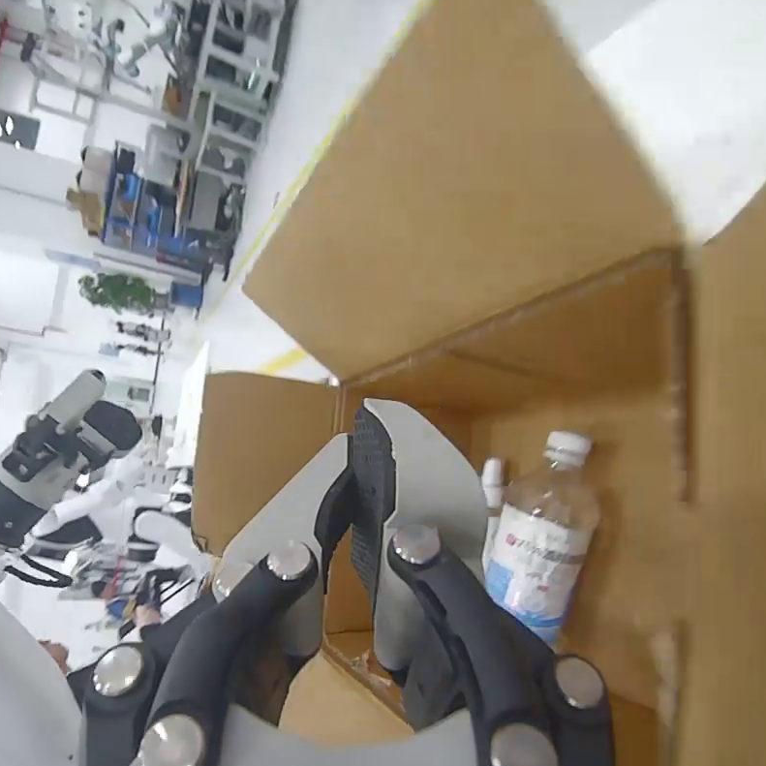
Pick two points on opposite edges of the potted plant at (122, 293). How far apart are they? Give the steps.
Physical size ≈ 108.4 cm
Edges: (79, 293), (166, 293)
Size in the image = 166 − 79 = 87 px
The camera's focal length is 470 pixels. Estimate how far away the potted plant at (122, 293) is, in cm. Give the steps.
Depth = focal length × physical size / size in the image = 470 × 108.4 / 87 = 585.6 cm
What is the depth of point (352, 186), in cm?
23.6
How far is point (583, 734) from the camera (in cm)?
6.3
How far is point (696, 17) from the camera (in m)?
0.312
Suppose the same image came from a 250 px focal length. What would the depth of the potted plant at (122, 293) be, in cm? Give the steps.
Depth = focal length × physical size / size in the image = 250 × 108.4 / 87 = 311.5 cm
